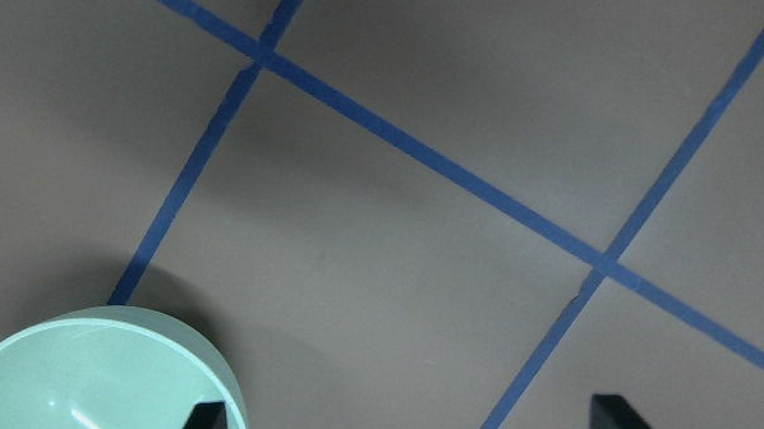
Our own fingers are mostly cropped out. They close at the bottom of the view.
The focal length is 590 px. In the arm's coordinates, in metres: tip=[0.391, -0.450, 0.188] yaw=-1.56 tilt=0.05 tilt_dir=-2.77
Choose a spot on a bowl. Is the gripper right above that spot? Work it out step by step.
Bowl: pixel (72, 410)
Where the gripper would land: (376, 245)
Offset right in the image ≈ -0.178 m
Offset up in the image ≈ -0.090 m
Image right, in the arm's axes = (cos(yaw), sin(yaw)) = (cos(-1.56), sin(-1.56)) = (0.011, -1.000)
Image up, in the arm's axes = (-sin(yaw), cos(yaw)) = (1.000, 0.011)
Move = offset right · image right + offset up · image up = -0.178 · (0.011, -1.000) + (-0.090) · (1.000, 0.011) = (-0.092, 0.177) m
Goal = tip + move = (0.391, -0.450) + (-0.092, 0.177) = (0.299, -0.273) m
Distance to move = √((-0.092)² + 0.177²) = 0.199 m
Lined up (within 0.02 m)? 0.199 ≥ 0.02, so no
